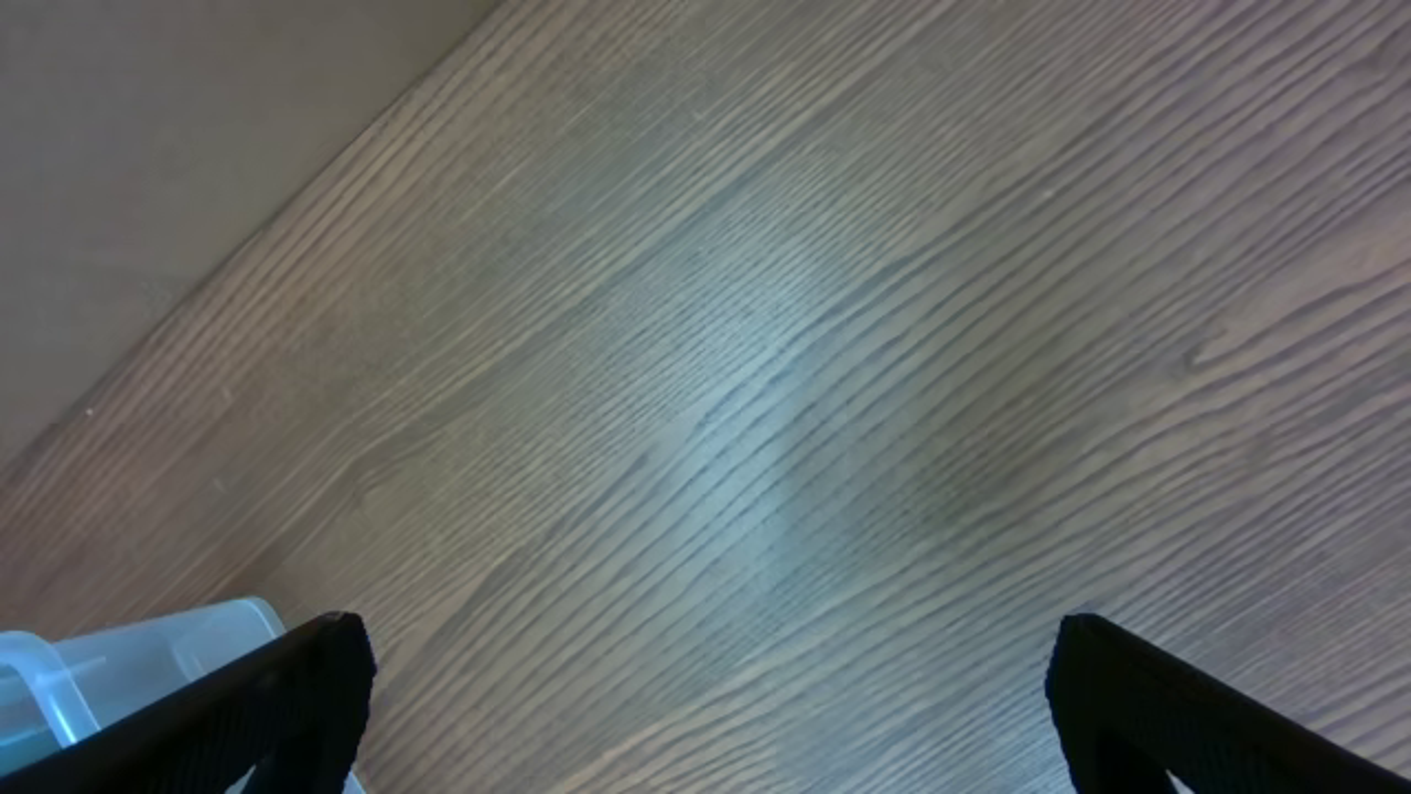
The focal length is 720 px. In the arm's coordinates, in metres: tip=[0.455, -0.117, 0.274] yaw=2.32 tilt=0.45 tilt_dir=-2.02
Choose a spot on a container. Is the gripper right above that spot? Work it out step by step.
Container: at (100, 658)
Going straight down, the gripper lands at: (797, 457)
Offset right in the picture ≈ -0.316 m
Offset up in the picture ≈ -0.092 m
Picture right, in the arm's axes = (cos(yaw), sin(yaw)) = (cos(2.32), sin(2.32)) = (-0.681, 0.732)
Picture up, in the arm's axes = (-sin(yaw), cos(yaw)) = (-0.732, -0.681)
Move = offset right × picture right + offset up × picture up = -0.316 × (-0.681, 0.732) + (-0.092) × (-0.732, -0.681) = (0.283, -0.169) m
Goal = tip + move = (0.455, -0.117) + (0.283, -0.169) = (0.738, -0.286) m
Distance to move = √(0.283² + (-0.169)²) = 0.330 m
Lined up (within 0.02 m)? 0.330 ≥ 0.02, so no
